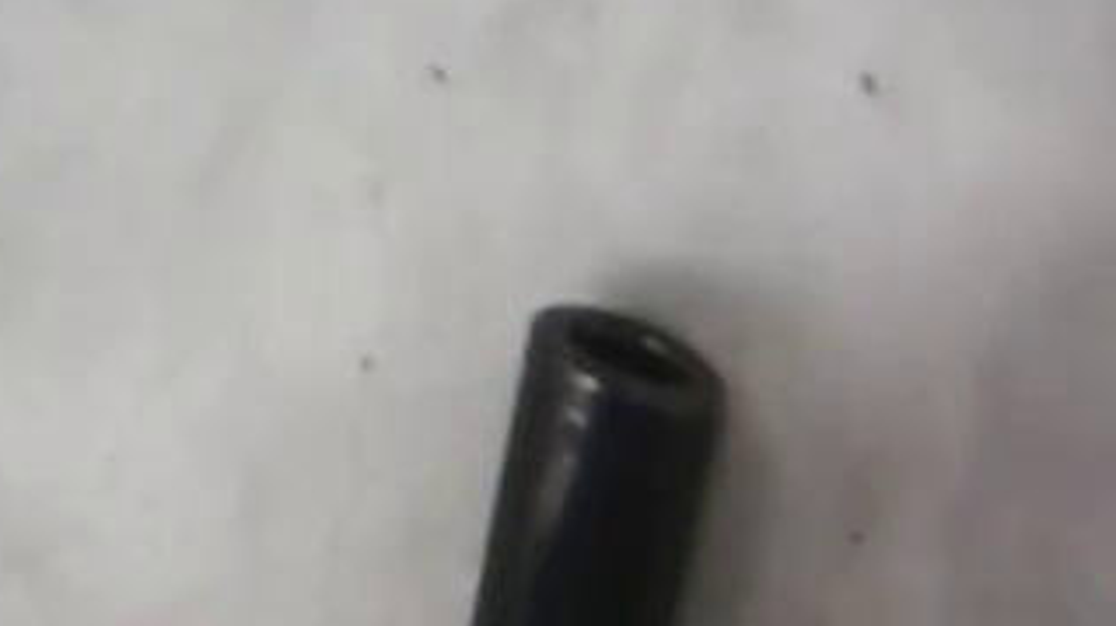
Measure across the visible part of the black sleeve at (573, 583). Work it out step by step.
Physical size ~ 1.6 cm
Endpoints: (484, 566), (680, 605)
Size in pixels = sqrt((680 - 484)**2 + (605 - 566)**2) = 200 px
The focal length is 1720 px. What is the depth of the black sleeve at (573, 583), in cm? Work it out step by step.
Distance from the camera = focal length * physical size / size in pixels = 1720 * 1.6 / 200 = 13.8 cm
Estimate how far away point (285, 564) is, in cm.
16.2
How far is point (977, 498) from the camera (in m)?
0.139
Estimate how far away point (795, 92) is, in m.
0.135
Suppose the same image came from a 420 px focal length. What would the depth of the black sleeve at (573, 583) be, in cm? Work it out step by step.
Distance from the camera = focal length * physical size / size in pixels = 420 * 1.6 / 200 = 3.4 cm
